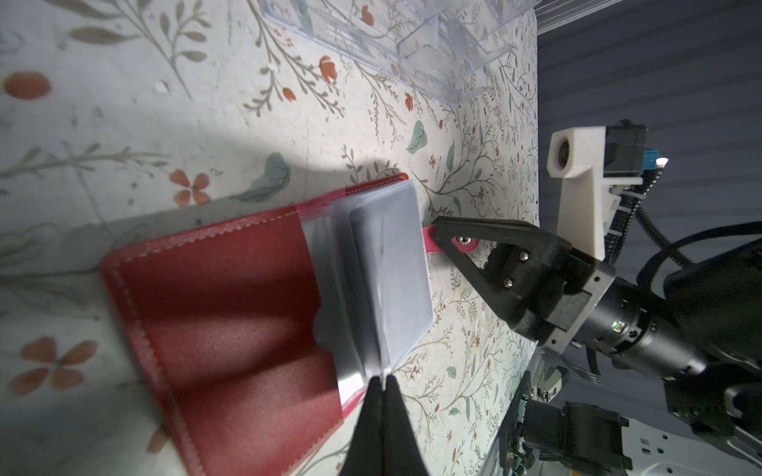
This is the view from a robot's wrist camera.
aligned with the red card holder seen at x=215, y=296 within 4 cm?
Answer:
no
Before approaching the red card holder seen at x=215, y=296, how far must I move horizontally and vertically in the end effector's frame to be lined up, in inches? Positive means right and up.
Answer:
[-2.1, 1.3]
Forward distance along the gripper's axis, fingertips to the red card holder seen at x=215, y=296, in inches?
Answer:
0.3
